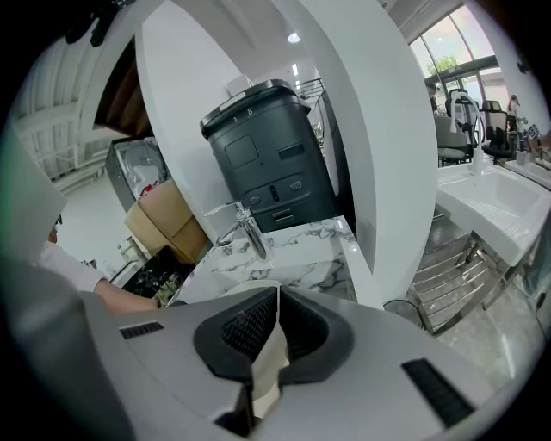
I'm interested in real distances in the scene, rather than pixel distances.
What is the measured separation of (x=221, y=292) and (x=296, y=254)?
309 millimetres

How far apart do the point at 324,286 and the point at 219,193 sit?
863 millimetres

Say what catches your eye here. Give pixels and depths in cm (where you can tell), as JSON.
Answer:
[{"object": "chrome faucet", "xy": [250, 233], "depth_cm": 31.0}, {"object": "pan", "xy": [269, 366]}, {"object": "dark bin", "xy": [268, 156], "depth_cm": 57.7}]

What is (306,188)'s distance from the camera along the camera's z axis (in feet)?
2.049

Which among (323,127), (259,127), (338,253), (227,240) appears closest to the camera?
(227,240)

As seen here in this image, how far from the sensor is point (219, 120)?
50.6cm

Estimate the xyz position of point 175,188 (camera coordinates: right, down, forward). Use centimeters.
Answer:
(-61.4, -19.8, 65.3)

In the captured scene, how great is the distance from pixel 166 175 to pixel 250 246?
1643 mm

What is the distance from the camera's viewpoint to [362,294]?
14.1 cm

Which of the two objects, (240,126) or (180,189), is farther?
(180,189)

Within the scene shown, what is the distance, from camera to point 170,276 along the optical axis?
596mm

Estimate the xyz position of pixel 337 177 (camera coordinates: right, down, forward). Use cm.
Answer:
(46.9, -34.7, 94.3)

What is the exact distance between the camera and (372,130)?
0.693ft

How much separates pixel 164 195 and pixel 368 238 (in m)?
0.990

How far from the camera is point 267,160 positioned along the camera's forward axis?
586mm

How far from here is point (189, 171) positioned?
66.2cm

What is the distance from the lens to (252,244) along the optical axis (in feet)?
1.056

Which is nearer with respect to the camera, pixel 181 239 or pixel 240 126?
pixel 240 126
